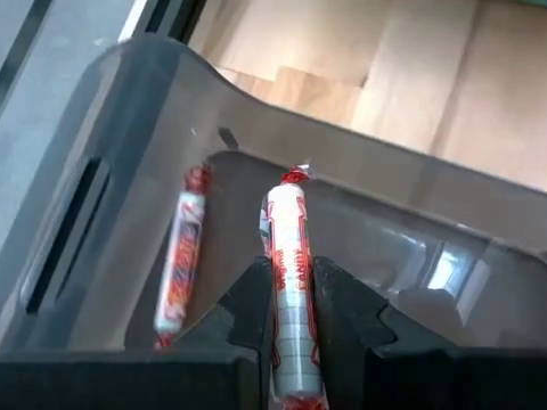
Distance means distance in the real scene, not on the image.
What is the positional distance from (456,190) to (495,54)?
0.067 m

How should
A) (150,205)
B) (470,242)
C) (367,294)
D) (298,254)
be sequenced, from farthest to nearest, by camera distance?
(150,205), (470,242), (298,254), (367,294)

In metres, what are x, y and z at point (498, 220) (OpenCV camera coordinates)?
(0.096, 0.007, 0.162)

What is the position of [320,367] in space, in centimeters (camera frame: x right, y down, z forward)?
(1.1, 3.9, 8.8)

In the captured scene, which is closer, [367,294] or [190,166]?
[367,294]

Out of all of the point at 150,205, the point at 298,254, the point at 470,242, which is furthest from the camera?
the point at 150,205

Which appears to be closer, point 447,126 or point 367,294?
point 367,294

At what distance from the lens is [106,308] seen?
17.7 centimetres

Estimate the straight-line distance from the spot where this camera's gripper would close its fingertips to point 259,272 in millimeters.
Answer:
20

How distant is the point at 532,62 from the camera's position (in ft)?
0.562

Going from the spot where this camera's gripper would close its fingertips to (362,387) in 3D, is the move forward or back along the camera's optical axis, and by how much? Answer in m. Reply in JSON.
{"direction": "back", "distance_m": 0.046}

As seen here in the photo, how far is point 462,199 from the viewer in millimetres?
165

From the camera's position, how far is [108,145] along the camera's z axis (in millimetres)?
120

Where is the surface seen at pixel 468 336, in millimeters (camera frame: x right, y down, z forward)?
(81, 55, 156)

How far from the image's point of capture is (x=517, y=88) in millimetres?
170

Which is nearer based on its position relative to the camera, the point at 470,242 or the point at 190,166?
the point at 470,242

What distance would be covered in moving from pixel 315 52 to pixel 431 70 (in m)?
0.056

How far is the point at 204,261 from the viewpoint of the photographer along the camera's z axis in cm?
17.4

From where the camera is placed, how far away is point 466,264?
0.161 metres

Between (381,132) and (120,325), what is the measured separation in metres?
0.155

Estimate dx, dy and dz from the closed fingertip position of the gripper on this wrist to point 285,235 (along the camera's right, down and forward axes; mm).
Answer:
(-2, -11, -4)

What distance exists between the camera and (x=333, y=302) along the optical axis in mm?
78

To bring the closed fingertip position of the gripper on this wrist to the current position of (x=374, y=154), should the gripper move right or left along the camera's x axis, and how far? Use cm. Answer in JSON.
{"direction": "right", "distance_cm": 4.1}

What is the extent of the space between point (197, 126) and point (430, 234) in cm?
12.1

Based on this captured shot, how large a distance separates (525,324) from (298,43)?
0.162m

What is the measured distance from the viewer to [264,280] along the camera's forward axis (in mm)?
87
